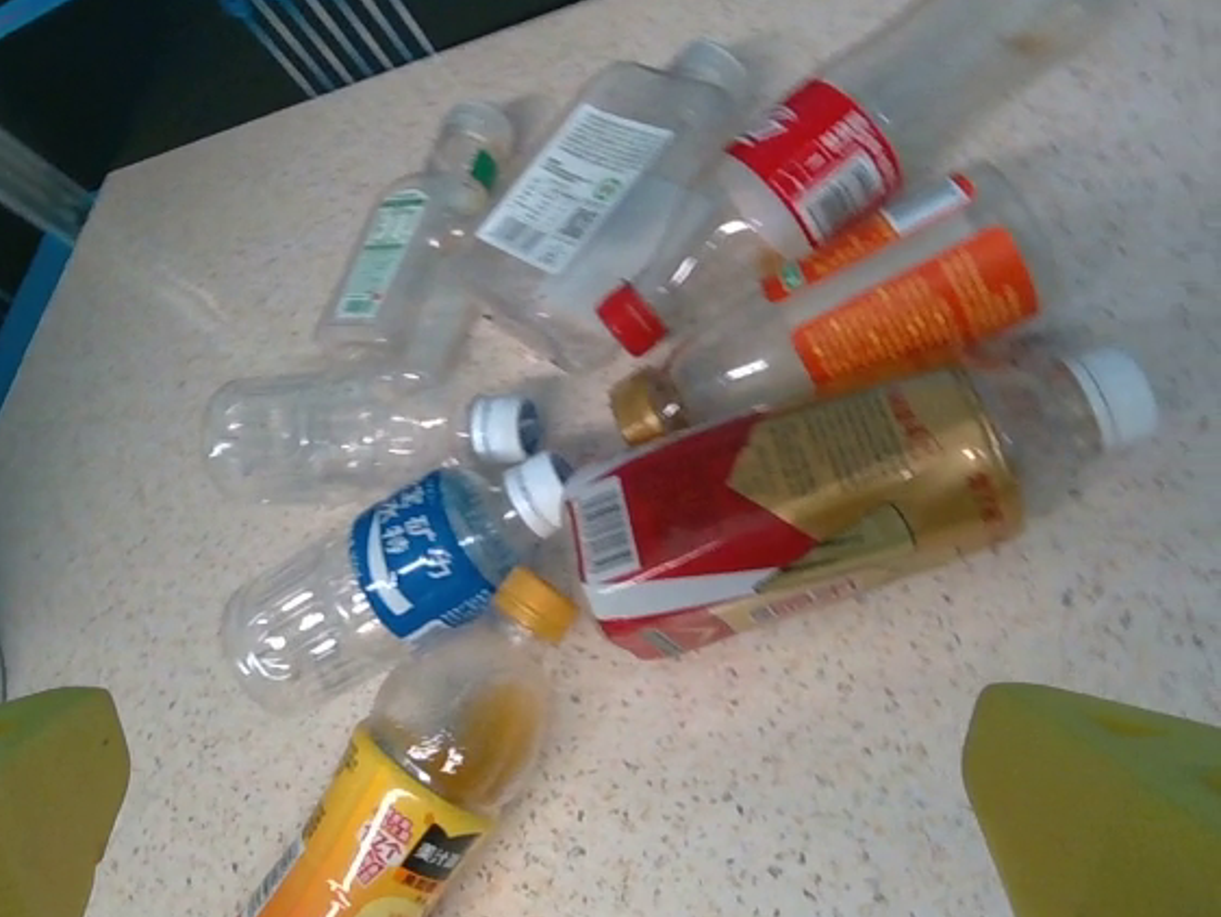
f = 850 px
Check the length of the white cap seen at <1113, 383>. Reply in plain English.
The span of the white cap seen at <1113, 383> along its longest direction is 29 millimetres.
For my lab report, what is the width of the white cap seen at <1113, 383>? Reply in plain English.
Width-wise, the white cap seen at <1113, 383> comes in at 18 millimetres.
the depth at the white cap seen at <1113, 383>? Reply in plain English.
The distance between the camera and the white cap seen at <1113, 383> comes out to 247 millimetres.
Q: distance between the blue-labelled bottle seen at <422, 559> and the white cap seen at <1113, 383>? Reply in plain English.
The vector from the blue-labelled bottle seen at <422, 559> to the white cap seen at <1113, 383> has a length of 234 millimetres.
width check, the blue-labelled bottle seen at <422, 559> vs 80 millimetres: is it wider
no
